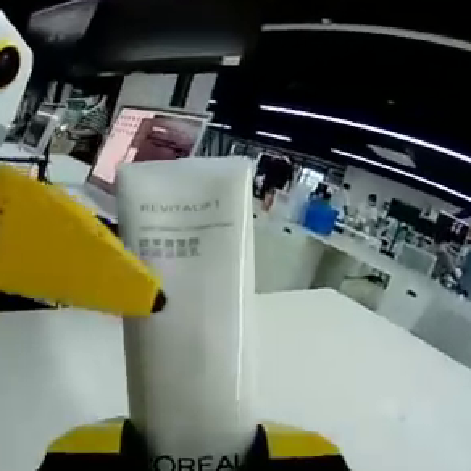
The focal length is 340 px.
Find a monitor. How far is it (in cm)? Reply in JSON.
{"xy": [142, 134], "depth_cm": 68.2}
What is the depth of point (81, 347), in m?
0.461
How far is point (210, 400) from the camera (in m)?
0.098
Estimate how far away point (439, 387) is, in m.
0.625
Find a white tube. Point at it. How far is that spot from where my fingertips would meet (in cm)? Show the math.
Where the fingertips would meet: at (226, 413), depth ≈ 12.8 cm
White tube: at (186, 210), depth ≈ 10.2 cm
Ahead = object depth - fingertip depth = 10.2 - 12.8 = -2.6 cm
Right of the fingertips ≈ -1.5 cm
Down from the fingertips ≈ -7.5 cm
Total distance = sqrt(ahead^2 + right^2 + down^2) = sqrt((-2.6)^2 + (-1.5)^2 + (-7.5)^2) = 8.1 cm
